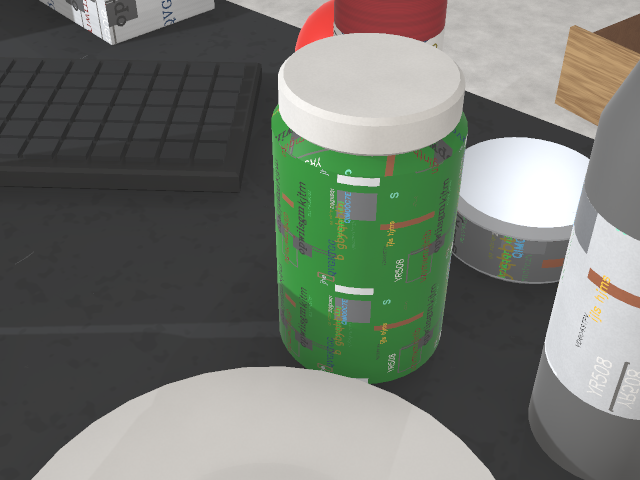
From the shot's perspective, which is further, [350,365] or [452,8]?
[452,8]

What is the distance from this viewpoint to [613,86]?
1324 millimetres

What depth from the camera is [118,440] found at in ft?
1.052

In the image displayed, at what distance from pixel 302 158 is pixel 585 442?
0.485 ft

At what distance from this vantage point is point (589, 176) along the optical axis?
0.268 metres

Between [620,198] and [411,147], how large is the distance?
0.070 metres

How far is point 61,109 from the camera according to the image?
1.645ft

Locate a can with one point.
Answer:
[518, 208]

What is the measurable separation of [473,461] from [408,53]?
0.501 feet

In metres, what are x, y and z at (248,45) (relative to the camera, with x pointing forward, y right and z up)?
(0.604, -0.051, 0.140)

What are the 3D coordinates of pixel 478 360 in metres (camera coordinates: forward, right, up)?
(0.370, 0.070, -0.053)

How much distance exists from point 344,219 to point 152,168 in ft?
0.631

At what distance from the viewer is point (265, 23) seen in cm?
63.2

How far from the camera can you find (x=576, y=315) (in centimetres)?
28.8

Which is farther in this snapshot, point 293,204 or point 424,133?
point 293,204

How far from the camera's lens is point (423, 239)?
31.0 centimetres

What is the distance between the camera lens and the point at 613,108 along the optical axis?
0.254 m

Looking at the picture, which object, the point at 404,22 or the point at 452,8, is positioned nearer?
the point at 404,22
